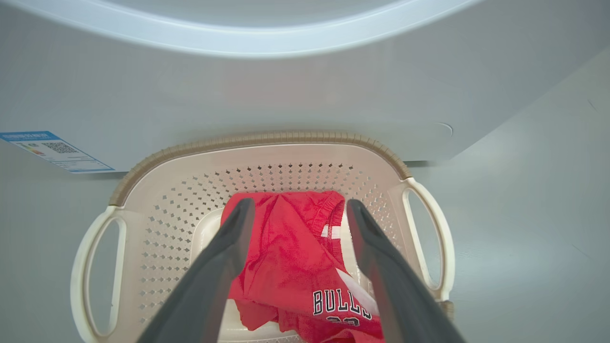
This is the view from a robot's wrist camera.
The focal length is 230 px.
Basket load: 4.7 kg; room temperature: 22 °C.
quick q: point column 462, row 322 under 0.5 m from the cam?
Yep.

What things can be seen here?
A laundry basket, a red jersey, two dark gripper fingers, and a large pale appliance-like object with a blue and white sticker.

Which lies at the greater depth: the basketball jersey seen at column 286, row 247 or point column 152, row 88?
The basketball jersey seen at column 286, row 247.

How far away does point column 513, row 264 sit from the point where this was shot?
0.365 m.

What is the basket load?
The basket load is 4.7 kg.

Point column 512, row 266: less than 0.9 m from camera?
Yep.

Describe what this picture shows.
A gripper reaches down over a light-coloured basket with handles that holds red clothing, next to a large pale object with a curved rim.

